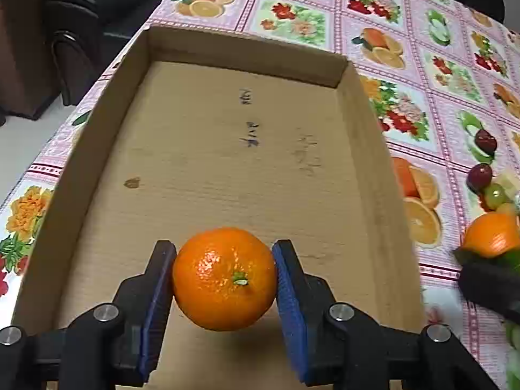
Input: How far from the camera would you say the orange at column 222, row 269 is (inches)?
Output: I'd estimate 3.9in.
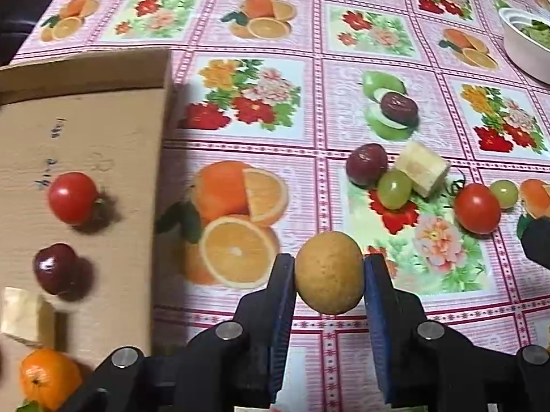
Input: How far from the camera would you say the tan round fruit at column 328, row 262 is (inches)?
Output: I'd estimate 4.3in.
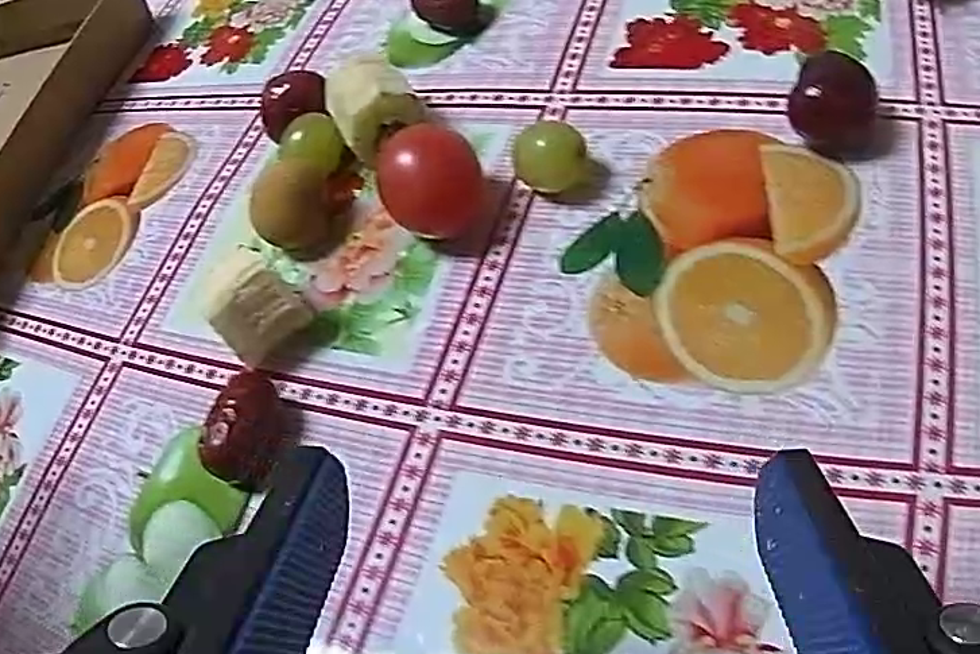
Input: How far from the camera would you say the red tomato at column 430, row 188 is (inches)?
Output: I'd estimate 9.2in.
